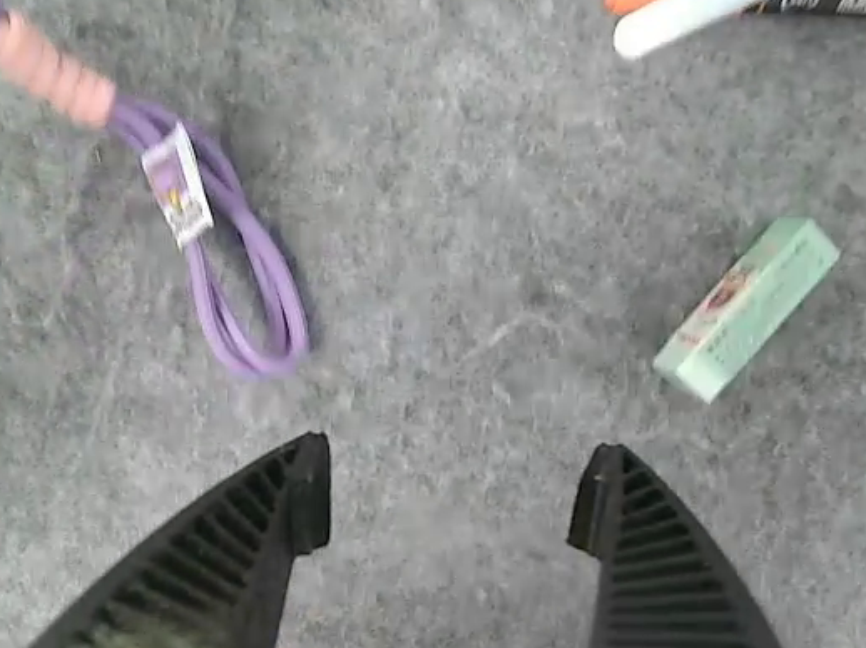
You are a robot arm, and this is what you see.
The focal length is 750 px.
Operator: Tell me the width of the green eraser in the real world. (Unit: m)
Robot: 0.021 metres
Operator: how far between the green eraser at pixel [748, 306] and the purple strap at pixel [233, 279]
(Unit: m)
Robot: 0.159 metres
Operator: Can you estimate how long the green eraser is, in m?
Robot: 0.061 metres
